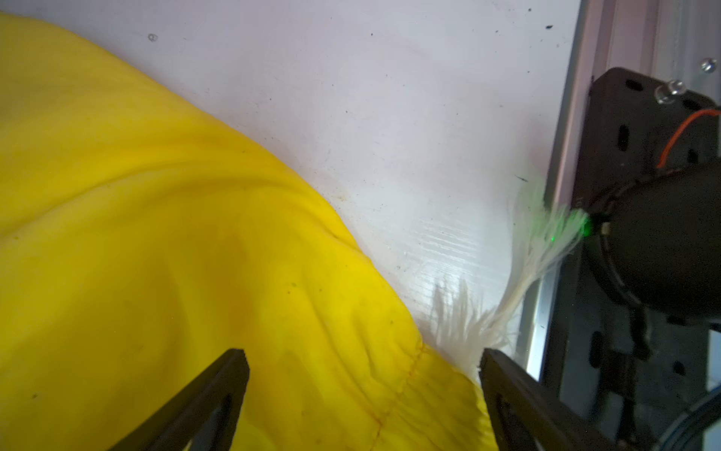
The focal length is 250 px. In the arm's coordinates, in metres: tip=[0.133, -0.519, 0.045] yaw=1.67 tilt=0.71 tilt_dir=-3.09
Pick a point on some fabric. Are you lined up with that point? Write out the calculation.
Fabric: at (176, 252)
Going straight down, the gripper lands at: (359, 352)
Offset right in the picture ≈ -0.088 m
Offset up in the picture ≈ 0.042 m
Picture right, in the arm's axes = (cos(yaw), sin(yaw)) = (cos(1.67), sin(1.67)) = (-0.099, 0.995)
Picture up, in the arm's axes = (-sin(yaw), cos(yaw)) = (-0.995, -0.099)
Move = offset right × picture right + offset up × picture up = -0.088 × (-0.099, 0.995) + 0.042 × (-0.995, -0.099) = (-0.033, -0.092) m
Target = tip + move = (0.133, -0.519) + (-0.033, -0.092) = (0.100, -0.611) m
Length of the move = √((-0.033)² + (-0.092)²) = 0.098 m
Lined up (within 0.02 m)? 0.098 ≥ 0.02, so no
